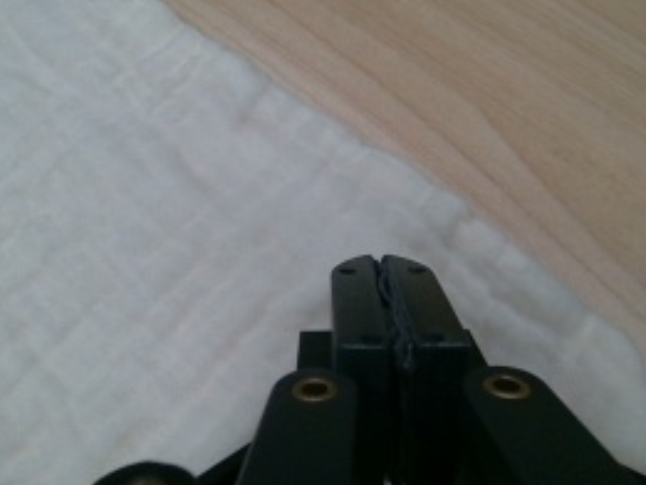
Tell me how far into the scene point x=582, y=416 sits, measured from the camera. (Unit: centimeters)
10.5 cm

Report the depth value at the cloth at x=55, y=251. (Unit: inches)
4.9 in

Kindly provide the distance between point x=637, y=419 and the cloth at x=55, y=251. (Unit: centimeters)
13.1 cm

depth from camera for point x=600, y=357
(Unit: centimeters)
11.0 cm

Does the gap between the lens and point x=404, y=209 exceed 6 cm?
yes

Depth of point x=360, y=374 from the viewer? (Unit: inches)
2.9 in

